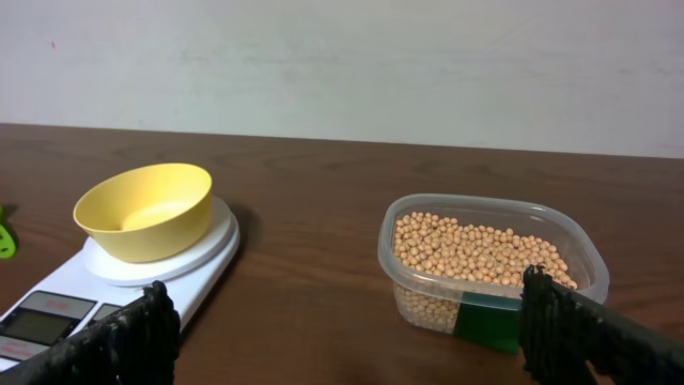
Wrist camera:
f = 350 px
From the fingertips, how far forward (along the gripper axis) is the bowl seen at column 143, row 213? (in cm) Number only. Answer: 24.7
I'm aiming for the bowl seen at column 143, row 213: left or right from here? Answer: left
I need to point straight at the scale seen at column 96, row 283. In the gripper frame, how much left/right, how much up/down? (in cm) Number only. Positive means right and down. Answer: [-21.8, 13.2]
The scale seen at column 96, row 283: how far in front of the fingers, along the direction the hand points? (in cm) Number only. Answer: 17.2
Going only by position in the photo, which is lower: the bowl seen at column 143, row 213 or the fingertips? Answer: the fingertips
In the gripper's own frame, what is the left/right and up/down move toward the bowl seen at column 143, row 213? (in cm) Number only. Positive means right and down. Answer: [-20.7, 10.1]
